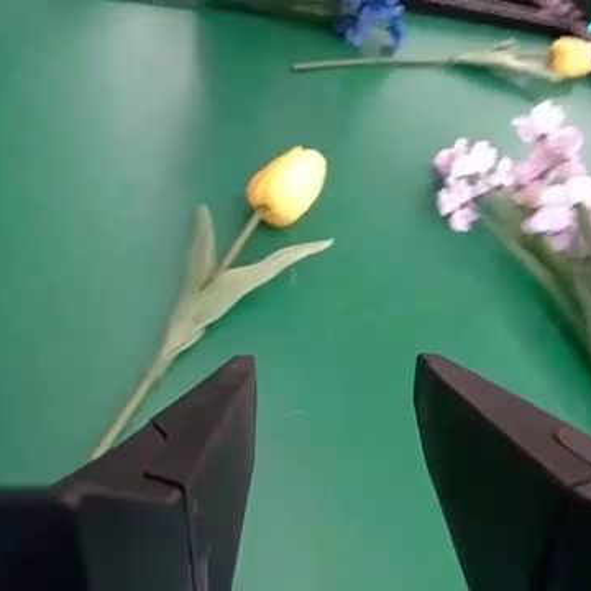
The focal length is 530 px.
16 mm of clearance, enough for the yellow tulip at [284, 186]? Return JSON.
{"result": false}
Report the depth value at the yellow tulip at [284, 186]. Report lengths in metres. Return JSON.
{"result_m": 0.282}
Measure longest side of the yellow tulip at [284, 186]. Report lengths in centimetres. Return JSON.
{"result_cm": 5.0}
